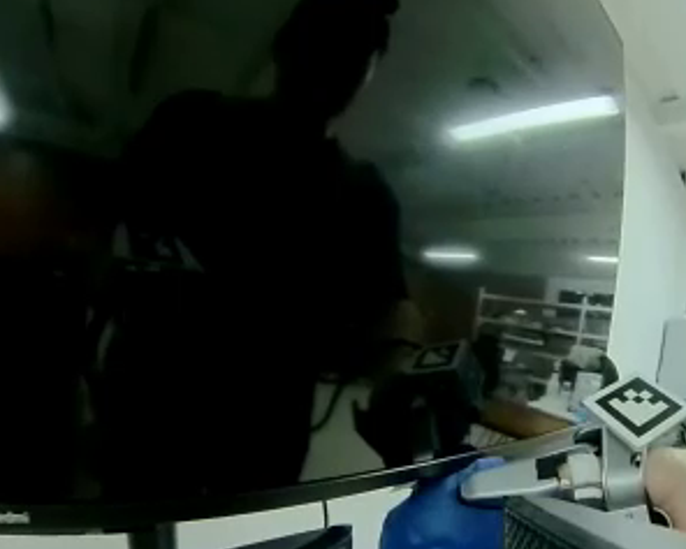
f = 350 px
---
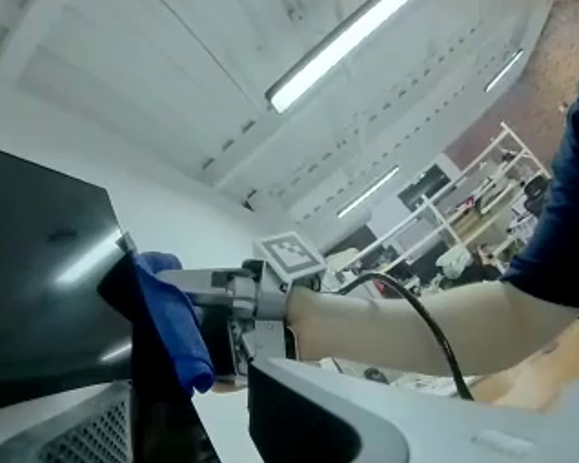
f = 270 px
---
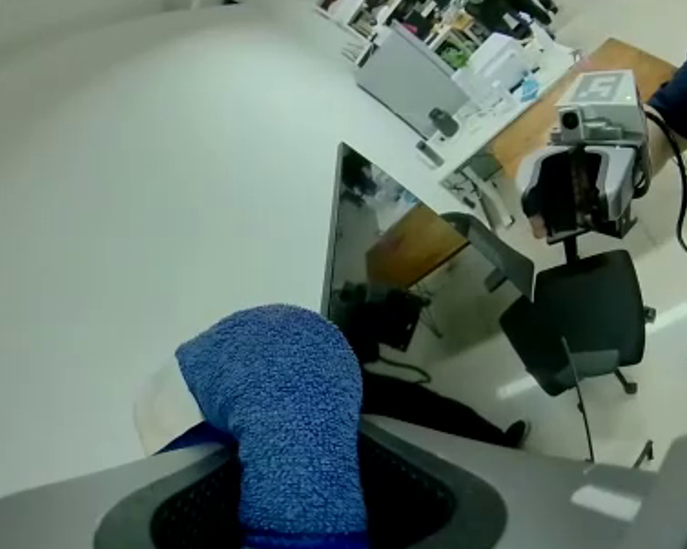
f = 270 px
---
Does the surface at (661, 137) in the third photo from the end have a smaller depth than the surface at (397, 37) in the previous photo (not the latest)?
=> Yes.
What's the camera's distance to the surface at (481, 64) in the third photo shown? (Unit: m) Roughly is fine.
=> Approx. 1.4m.
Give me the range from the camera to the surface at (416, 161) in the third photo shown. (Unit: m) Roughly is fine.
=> Approx. 1.8m.
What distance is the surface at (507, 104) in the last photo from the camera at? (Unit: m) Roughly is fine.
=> Approx. 1.5m.
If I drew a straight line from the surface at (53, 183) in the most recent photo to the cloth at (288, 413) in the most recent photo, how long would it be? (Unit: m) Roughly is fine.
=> Approx. 0.7m.
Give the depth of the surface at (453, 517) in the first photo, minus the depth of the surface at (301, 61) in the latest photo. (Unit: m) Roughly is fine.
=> -1.4m.
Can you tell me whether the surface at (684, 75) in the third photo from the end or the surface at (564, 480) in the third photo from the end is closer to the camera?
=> The surface at (564, 480) in the third photo from the end.
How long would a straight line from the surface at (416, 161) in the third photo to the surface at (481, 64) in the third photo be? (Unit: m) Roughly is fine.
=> Approx. 0.7m.
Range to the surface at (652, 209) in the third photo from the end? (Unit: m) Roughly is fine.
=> Approx. 1.6m.
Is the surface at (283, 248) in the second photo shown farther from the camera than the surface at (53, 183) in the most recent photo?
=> No.
